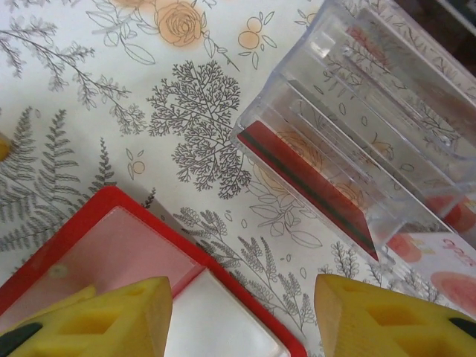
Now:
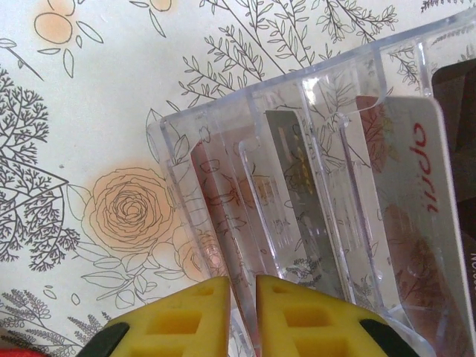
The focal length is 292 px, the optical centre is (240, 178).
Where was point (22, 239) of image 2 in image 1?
[216, 174]
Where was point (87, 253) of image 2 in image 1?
[255, 190]
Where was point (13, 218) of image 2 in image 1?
[212, 159]
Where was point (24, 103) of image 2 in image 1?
[227, 85]
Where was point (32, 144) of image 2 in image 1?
[229, 111]
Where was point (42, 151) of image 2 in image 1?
[234, 116]
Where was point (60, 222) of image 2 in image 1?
[240, 165]
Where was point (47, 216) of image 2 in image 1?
[232, 160]
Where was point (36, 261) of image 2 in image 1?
[222, 191]
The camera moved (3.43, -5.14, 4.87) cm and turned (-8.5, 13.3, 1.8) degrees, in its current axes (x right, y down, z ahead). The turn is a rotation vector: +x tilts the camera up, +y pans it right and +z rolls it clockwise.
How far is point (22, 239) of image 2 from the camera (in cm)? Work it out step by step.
Match in image 1: (216, 174)
Lens distortion: small
Without the rotation = (216, 174) rotated by (8.5, -13.3, -1.8) degrees = (143, 131)
Disparity in x = 143 - 22 = 121 px
Pixels from centre = 143 - 240 = -97 px
Depth = (focal length * move right - pixels from centre * move ahead) / disparity = (292 * 3.43 - (-97) * 4.87) / 121 = (1001.56 - (-472.39)) / 121 = 1473.95 / 121 = 12.2 cm
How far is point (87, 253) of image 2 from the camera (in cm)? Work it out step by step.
Match in image 1: (255, 190)
Lens distortion: small
Without the rotation = (255, 190) rotated by (8.5, -13.3, -1.8) degrees = (186, 147)
Disparity in y = 147 - 253 = -106 px
Pixels from centre = 147 - 178 = -31 px
Depth = (focal length * move down - pixels from centre * move ahead) / disparity = (292 * (-5.14) - (-31) * 4.87) / (-106) = (-1500.88 - (-150.97)) / (-106) = -1349.91 / (-106) = 12.7 cm
